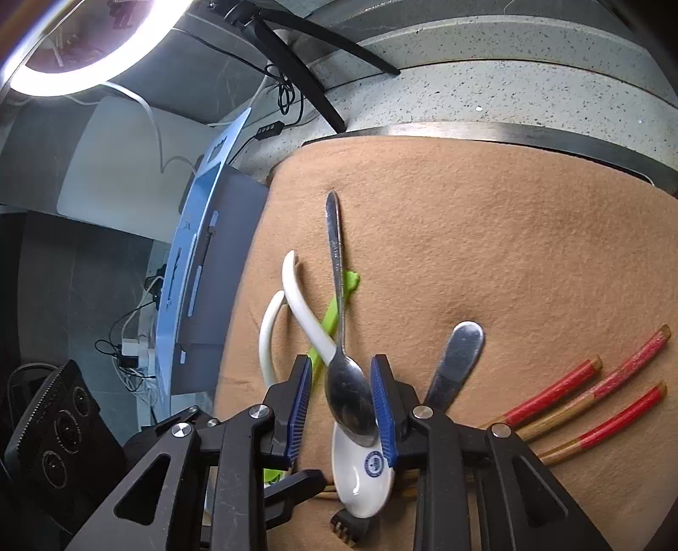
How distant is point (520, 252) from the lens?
0.095 metres

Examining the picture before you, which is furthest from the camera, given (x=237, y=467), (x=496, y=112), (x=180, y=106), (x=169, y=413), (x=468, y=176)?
(x=180, y=106)

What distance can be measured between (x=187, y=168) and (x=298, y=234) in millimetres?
463

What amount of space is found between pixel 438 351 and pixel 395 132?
0.190 metres

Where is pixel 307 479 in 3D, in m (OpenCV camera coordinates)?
(-0.014, 0.081, 0.093)

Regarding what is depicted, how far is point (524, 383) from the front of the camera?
0.087 m

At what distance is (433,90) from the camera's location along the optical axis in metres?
0.179

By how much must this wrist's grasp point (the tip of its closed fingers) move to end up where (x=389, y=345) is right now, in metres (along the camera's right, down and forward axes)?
(0.024, -0.010, 0.004)

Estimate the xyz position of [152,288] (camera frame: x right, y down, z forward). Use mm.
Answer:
(-537, -19, 610)

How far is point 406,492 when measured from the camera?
0.104 m

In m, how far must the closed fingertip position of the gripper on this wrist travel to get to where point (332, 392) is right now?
0.016

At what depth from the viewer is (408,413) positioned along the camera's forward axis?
0.256 feet

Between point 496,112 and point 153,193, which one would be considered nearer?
point 496,112

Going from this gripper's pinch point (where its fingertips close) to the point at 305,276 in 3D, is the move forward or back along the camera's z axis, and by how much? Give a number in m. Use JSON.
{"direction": "forward", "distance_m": 0.051}

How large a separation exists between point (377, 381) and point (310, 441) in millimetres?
95

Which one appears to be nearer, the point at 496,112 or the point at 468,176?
the point at 468,176

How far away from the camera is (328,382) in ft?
0.445

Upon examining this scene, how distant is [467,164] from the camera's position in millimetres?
113

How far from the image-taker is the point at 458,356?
110mm

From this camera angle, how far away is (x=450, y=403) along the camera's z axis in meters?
0.108

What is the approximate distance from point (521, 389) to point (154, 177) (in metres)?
0.641

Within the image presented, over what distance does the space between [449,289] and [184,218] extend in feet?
1.230

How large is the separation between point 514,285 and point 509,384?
0.141 ft

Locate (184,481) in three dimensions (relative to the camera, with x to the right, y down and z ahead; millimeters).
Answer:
(-41, 49, 46)

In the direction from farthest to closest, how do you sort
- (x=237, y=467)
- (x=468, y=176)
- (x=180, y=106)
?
(x=180, y=106)
(x=468, y=176)
(x=237, y=467)

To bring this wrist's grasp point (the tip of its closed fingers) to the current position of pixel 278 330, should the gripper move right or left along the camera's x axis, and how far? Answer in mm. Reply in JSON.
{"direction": "left", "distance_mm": 48}

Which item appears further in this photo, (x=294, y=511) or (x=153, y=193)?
(x=153, y=193)
